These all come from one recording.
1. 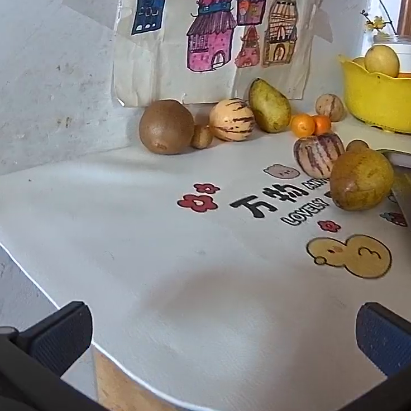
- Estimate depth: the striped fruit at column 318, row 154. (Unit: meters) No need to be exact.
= 0.39
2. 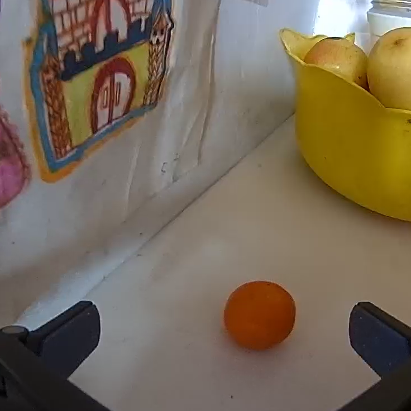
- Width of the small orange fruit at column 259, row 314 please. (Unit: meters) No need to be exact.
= 0.03
